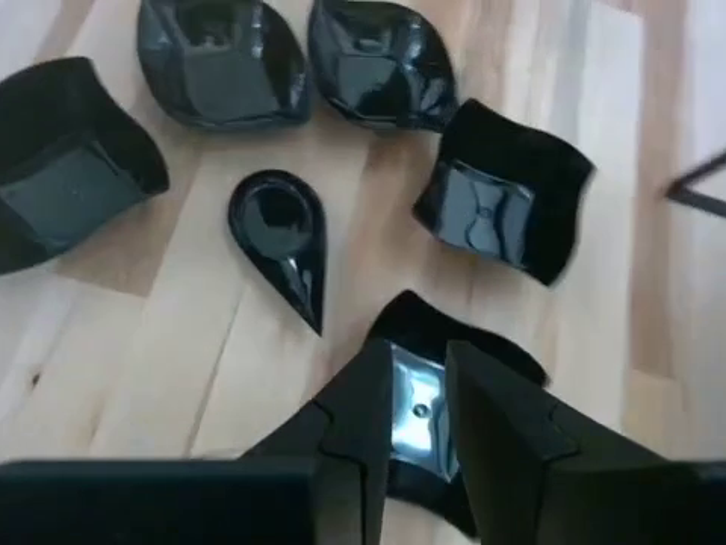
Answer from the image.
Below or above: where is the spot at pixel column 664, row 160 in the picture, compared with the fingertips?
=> above
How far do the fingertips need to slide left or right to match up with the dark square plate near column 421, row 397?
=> 1.4 cm right
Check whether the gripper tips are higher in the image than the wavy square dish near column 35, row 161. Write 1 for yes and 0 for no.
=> 0
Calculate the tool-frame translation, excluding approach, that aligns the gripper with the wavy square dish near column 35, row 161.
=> 16.7 cm left and 2.4 cm up
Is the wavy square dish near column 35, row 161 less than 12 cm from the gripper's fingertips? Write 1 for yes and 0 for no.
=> 0
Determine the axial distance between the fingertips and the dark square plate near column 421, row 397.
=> 11.8 cm
